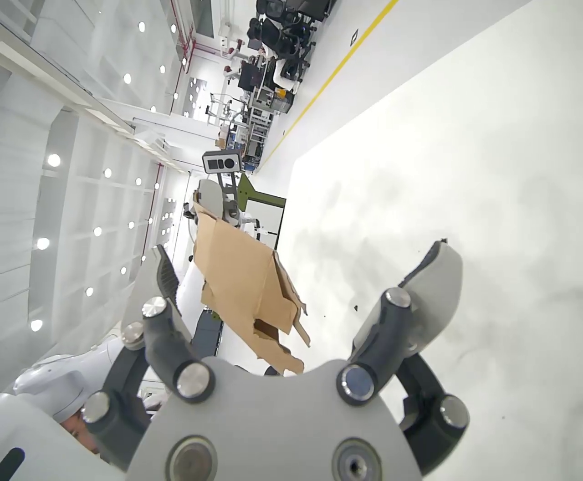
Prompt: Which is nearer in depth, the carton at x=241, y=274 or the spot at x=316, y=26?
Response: carton at x=241, y=274

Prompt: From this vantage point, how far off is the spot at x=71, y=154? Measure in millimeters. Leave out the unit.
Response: 3370

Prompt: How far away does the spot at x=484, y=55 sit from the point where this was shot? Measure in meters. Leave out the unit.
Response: 0.174

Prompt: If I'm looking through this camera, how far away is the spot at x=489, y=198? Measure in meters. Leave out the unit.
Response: 0.162

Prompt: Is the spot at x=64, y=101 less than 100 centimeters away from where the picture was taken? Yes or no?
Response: no

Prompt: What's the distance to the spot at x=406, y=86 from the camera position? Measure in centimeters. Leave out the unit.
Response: 27.4

